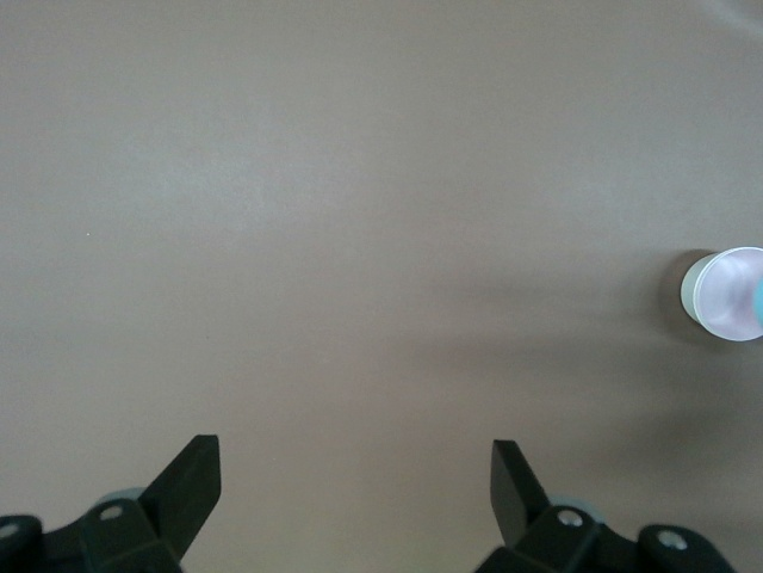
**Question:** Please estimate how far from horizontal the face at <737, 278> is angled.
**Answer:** ~10 deg

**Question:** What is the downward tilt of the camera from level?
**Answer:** ~83 deg

